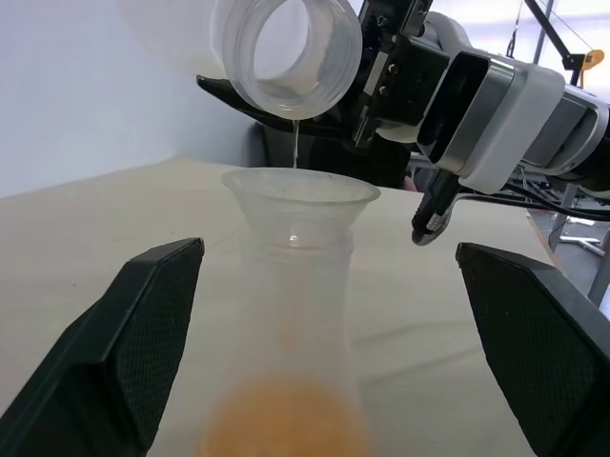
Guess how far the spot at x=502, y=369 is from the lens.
The depth is 7.8 centimetres.
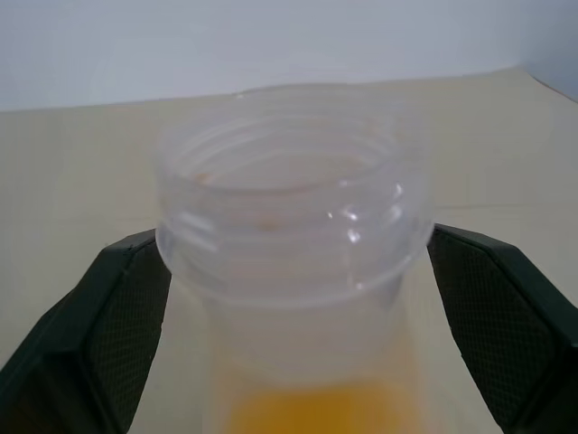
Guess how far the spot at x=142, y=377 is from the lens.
The depth is 7.3 centimetres.
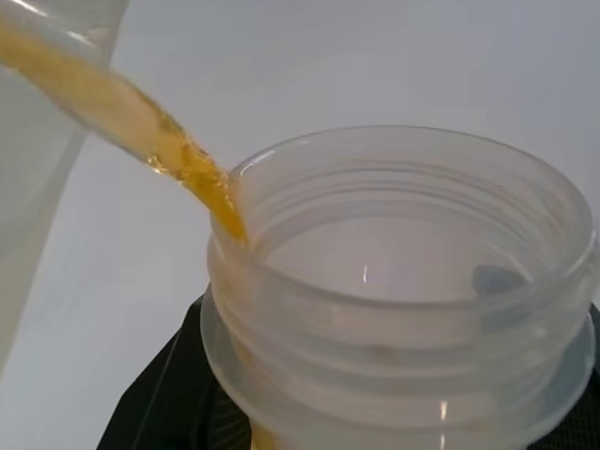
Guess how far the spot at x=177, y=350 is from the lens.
The depth is 6.8 centimetres.
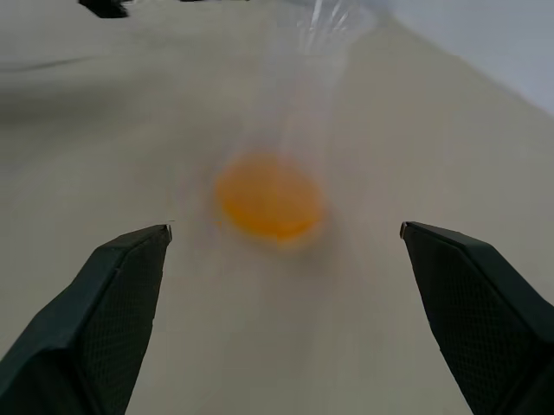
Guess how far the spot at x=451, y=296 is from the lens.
The depth is 7.6 centimetres.
